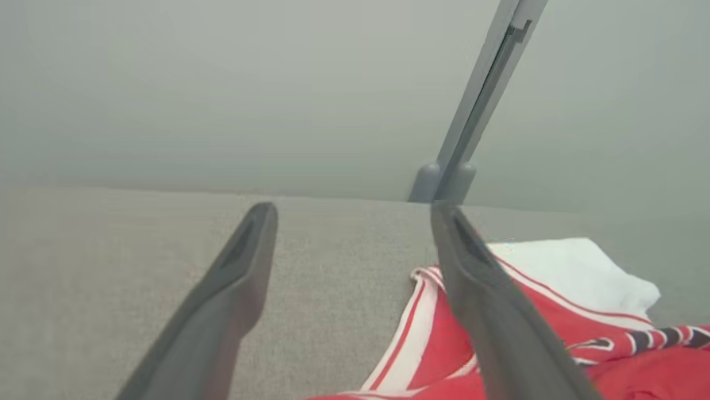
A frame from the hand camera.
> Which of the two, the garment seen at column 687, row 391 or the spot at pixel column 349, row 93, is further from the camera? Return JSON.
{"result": "spot at pixel column 349, row 93"}
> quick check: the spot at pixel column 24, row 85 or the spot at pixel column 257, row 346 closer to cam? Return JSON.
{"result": "spot at pixel column 257, row 346"}
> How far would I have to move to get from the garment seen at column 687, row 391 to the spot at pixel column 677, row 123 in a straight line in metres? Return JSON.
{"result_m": 0.647}
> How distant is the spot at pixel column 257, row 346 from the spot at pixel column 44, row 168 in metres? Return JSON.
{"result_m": 0.486}
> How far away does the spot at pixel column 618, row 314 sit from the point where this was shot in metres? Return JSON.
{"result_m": 0.311}
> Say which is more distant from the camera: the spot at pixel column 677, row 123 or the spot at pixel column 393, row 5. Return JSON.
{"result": "spot at pixel column 677, row 123"}
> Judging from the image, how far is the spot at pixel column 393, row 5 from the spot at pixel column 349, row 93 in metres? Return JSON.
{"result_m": 0.132}
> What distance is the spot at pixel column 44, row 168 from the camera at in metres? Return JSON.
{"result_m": 0.534}
